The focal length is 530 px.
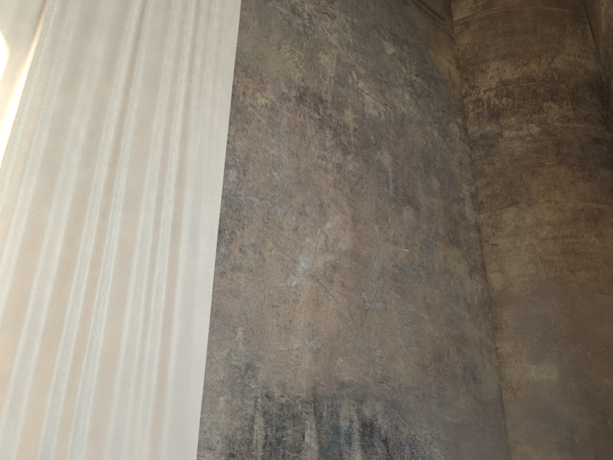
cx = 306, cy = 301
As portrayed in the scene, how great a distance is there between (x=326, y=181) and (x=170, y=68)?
74.4 inches

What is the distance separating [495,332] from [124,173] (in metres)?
4.77

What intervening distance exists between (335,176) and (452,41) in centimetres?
456

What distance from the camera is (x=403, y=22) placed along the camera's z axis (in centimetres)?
777

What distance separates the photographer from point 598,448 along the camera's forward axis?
5766mm

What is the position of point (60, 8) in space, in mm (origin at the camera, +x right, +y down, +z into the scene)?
(-1943, -2306, 4149)

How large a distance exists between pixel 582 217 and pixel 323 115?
371 centimetres

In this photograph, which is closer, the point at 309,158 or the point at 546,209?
the point at 309,158

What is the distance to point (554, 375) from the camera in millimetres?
6167

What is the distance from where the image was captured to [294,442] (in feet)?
14.3

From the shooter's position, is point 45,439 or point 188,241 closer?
point 45,439

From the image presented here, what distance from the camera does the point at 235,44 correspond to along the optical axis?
5.23 meters

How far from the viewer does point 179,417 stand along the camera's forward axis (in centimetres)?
367

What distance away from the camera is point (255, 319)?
4504 millimetres

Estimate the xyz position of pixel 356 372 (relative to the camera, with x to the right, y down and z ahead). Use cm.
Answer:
(48, 68, 501)

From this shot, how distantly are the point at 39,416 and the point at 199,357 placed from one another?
3.79 ft

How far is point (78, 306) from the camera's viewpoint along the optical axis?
11.4 ft

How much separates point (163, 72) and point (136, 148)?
844mm

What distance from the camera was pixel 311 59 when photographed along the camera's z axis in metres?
6.14

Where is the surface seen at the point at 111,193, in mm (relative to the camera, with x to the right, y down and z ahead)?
(-1424, -789, 3845)

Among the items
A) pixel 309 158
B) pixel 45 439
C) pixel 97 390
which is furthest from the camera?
pixel 309 158

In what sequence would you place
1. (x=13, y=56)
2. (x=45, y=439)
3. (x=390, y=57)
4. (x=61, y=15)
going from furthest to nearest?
(x=390, y=57)
(x=61, y=15)
(x=13, y=56)
(x=45, y=439)
